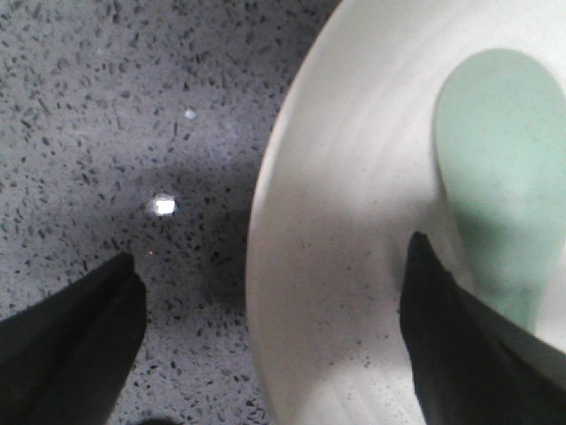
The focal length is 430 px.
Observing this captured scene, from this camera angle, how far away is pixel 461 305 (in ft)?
0.28

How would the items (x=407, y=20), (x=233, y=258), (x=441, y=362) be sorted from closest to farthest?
(x=441, y=362), (x=407, y=20), (x=233, y=258)

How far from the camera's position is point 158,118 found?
132 mm

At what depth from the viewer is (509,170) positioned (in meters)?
0.13

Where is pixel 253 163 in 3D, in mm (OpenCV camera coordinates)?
(-9, -9, 133)

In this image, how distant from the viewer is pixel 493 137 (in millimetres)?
127

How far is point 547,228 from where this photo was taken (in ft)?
0.43

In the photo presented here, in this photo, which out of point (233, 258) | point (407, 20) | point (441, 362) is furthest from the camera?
point (233, 258)

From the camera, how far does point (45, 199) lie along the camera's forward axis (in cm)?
13.7

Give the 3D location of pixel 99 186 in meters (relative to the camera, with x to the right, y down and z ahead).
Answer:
(-0.058, -0.002, 0.136)

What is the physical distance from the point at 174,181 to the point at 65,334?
6.6 centimetres

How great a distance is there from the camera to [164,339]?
0.14 metres

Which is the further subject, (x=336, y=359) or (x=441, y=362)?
(x=336, y=359)

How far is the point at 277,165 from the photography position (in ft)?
0.35

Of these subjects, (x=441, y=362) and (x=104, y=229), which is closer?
(x=441, y=362)

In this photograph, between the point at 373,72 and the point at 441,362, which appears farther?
the point at 373,72

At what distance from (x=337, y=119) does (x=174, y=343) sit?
3.51 inches

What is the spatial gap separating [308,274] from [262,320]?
19mm

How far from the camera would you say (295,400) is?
4.68 inches

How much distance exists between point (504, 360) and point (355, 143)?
0.07m

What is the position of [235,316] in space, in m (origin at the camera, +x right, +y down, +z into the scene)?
(-0.016, 0.040, 0.140)

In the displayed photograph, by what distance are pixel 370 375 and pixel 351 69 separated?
0.301 ft

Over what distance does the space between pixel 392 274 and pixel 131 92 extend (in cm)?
9.7
